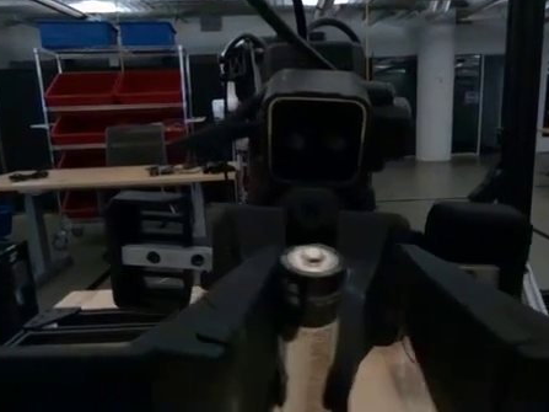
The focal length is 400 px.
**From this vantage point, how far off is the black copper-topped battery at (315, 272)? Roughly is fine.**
About 0.09 m.

